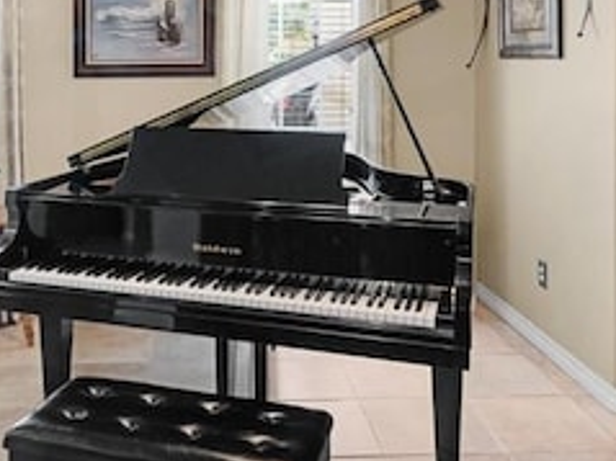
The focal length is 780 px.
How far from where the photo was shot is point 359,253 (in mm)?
2309

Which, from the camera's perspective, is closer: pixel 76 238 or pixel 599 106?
pixel 76 238

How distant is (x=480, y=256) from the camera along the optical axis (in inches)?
193

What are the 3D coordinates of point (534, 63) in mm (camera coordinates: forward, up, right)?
(3976, 855, 1118)

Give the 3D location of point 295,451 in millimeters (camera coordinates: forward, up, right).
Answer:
(1892, -500, -41)

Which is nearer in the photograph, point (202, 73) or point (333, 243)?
point (333, 243)

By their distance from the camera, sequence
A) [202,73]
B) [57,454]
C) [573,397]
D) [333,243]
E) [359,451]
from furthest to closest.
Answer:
1. [202,73]
2. [573,397]
3. [359,451]
4. [333,243]
5. [57,454]

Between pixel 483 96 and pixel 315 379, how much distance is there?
203 cm

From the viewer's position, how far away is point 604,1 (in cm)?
331

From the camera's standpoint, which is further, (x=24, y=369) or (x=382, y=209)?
(x=24, y=369)

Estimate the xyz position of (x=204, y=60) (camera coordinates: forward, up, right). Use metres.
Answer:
(4.49, 1.01, -0.62)

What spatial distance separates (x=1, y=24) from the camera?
4.02 metres

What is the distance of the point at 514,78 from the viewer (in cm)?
424

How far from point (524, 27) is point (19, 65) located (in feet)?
8.84

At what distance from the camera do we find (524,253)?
433 centimetres

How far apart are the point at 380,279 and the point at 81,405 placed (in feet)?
2.92

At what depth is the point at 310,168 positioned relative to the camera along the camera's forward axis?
2.44 meters

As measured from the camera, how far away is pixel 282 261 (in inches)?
92.3

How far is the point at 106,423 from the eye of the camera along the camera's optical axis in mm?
1956

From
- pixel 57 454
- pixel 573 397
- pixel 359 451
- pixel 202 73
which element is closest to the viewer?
pixel 57 454

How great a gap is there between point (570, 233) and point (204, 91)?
83.6 inches

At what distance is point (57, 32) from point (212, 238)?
8.31ft

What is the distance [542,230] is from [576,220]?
0.36 m
